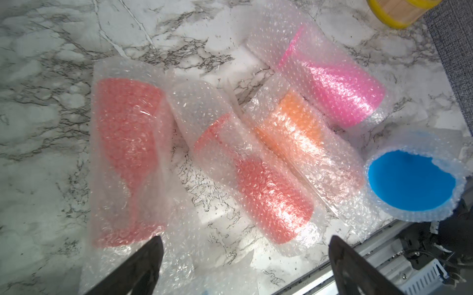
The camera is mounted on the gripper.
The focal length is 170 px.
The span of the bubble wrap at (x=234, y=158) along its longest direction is 24.6 cm.
